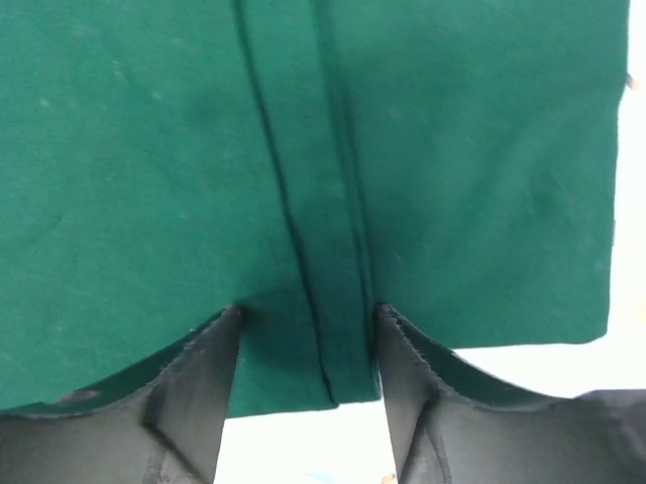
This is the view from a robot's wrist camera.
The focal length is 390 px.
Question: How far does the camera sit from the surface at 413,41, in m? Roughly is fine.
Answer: It's about 0.11 m away.

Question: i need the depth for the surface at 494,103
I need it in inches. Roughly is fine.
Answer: Looks like 5 in.

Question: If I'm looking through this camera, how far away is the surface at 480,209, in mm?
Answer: It's 128 mm away.

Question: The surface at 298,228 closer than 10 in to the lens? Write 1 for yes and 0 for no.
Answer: 1

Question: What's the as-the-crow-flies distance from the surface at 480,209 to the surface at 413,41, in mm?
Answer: Roughly 55 mm in a straight line.

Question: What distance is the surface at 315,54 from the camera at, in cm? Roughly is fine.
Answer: I'd estimate 11 cm.

